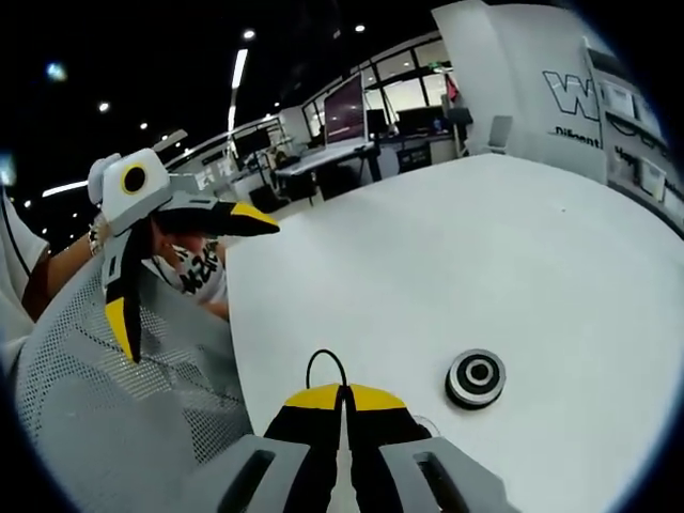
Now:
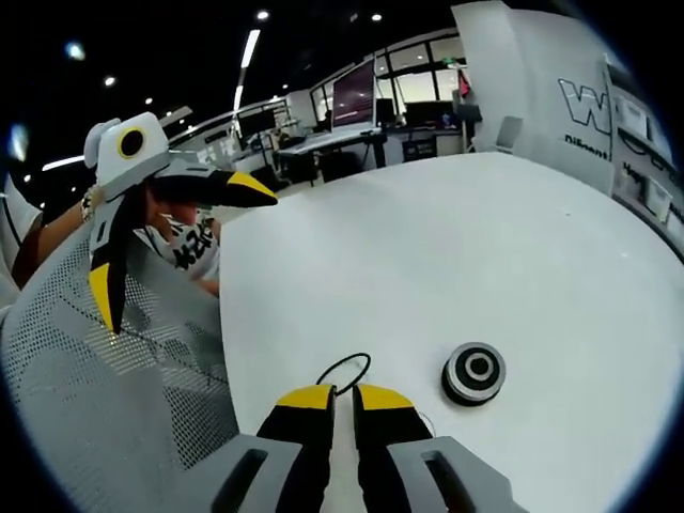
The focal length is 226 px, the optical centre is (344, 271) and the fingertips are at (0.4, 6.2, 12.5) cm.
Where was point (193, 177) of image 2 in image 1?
[197, 209]
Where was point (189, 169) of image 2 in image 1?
[192, 201]
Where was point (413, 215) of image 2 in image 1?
[409, 228]
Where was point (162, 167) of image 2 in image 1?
[166, 200]
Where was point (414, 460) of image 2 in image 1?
[407, 461]
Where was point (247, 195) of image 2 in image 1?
[250, 224]
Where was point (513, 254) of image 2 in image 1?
[509, 258]
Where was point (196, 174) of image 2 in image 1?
[199, 206]
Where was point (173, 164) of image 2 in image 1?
[176, 196]
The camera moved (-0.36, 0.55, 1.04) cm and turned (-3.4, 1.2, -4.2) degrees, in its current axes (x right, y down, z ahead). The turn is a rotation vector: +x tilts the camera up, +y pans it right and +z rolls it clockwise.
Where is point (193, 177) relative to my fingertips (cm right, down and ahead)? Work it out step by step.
In image 1: (197, 209)
Lens distortion: too large to triangulate
Depth by eye ≈ 15.4 cm
Right of the camera ≈ -13.3 cm
Down from the camera ≈ -8.3 cm
From the fingertips = (right, down, depth) - fingertips = (-13.3, -8.3, 15.4) - (0.4, 6.2, 12.5) = (-13.7, -14.5, 2.9) cm
Is that point where the fingertips would close? no
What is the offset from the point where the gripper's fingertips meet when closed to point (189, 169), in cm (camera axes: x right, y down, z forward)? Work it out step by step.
In image 1: (192, 201)
Lens distortion: too large to triangulate
Depth by eye ≈ 15.8 cm
Right of the camera ≈ -14.4 cm
Down from the camera ≈ -9.6 cm
From the fingertips = (right, down, depth) - fingertips = (-14.4, -9.6, 15.8) - (0.4, 6.2, 12.5) = (-14.8, -15.8, 3.3) cm
Is that point where the fingertips would close? no
